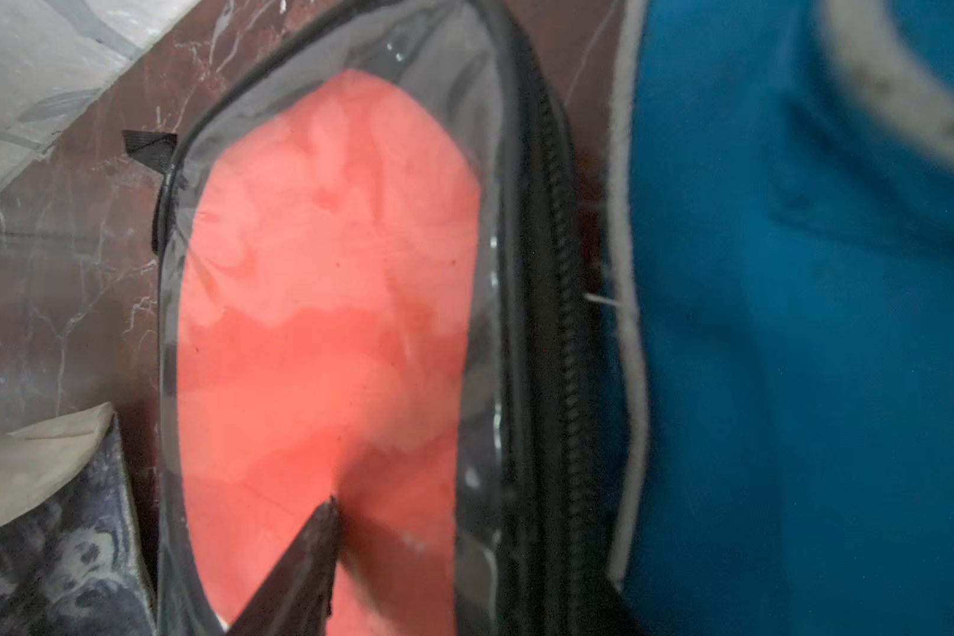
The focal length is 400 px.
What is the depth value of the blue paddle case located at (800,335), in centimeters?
The camera is 7.4 cm from the blue paddle case located at (800,335).
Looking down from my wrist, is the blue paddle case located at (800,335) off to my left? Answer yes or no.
No.
